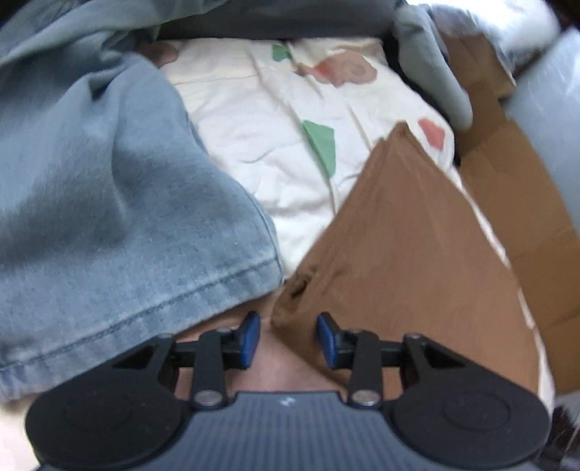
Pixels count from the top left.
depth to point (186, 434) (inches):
1.8
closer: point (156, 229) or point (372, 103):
point (156, 229)
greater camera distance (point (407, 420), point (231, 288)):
point (231, 288)
